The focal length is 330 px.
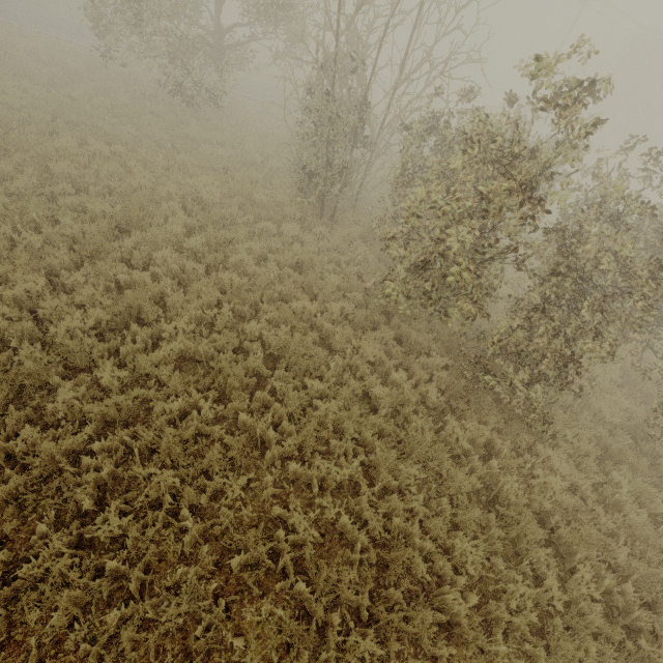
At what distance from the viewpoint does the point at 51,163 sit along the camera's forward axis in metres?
8.98

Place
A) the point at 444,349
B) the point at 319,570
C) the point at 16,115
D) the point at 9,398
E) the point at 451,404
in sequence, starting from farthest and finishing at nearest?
the point at 16,115, the point at 444,349, the point at 451,404, the point at 9,398, the point at 319,570

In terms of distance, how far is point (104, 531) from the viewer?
12.5 ft

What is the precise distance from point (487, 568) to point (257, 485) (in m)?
3.51

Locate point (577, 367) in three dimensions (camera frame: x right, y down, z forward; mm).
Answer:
(3986, 579, 5371)

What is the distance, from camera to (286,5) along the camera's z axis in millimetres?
13438

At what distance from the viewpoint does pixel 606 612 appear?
15.6 feet

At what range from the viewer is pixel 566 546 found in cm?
515

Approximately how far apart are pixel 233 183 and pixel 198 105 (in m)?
5.90

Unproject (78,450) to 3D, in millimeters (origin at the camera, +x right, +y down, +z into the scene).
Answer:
(-3322, 1556, 4348)

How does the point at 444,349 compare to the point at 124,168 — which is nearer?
the point at 444,349

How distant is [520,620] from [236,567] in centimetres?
376

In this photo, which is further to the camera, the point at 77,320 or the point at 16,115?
the point at 16,115

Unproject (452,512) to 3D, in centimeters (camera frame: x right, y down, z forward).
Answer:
(185, 277, 509)

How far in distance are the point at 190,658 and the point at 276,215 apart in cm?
974

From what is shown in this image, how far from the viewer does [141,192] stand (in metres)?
9.31

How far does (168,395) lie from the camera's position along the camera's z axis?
5328 mm

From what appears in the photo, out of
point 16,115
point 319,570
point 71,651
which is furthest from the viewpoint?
point 16,115

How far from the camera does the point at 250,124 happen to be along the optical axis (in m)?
16.6

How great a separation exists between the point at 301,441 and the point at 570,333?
5.02 m

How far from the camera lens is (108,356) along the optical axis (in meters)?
5.45

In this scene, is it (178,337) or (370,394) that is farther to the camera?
(370,394)

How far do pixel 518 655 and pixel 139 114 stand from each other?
63.9ft
